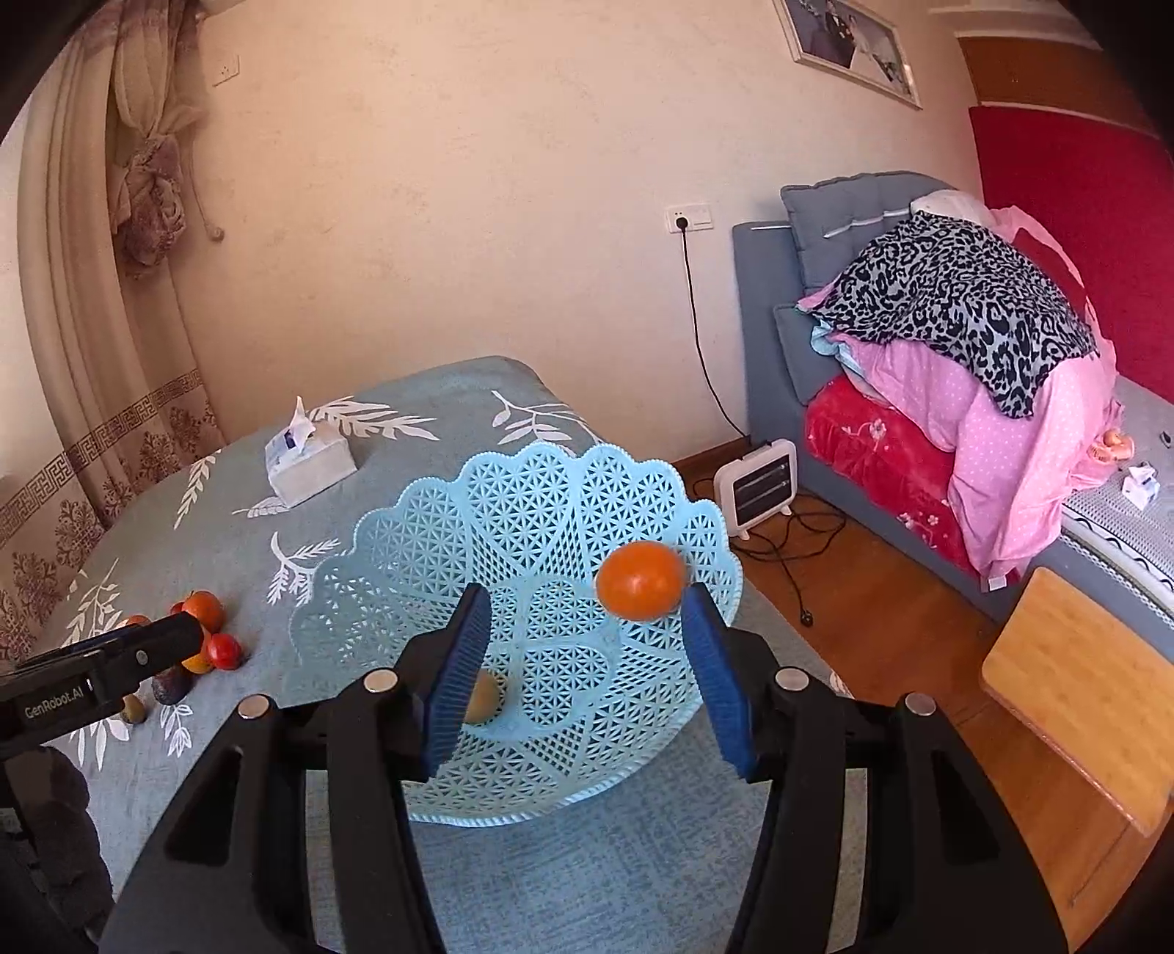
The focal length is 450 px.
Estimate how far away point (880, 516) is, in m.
1.108
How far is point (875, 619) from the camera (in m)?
0.934
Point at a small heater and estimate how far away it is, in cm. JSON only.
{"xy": [756, 488], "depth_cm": 127.7}
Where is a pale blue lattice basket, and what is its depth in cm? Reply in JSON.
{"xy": [601, 690], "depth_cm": 18.9}
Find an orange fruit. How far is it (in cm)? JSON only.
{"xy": [642, 577], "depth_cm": 19.0}
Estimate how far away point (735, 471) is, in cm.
122.5
